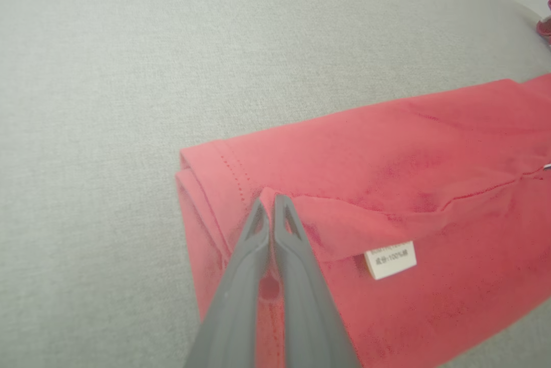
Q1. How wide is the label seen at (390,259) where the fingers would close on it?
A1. Something like 1.2cm.

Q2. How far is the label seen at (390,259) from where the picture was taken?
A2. That's 10.6cm.

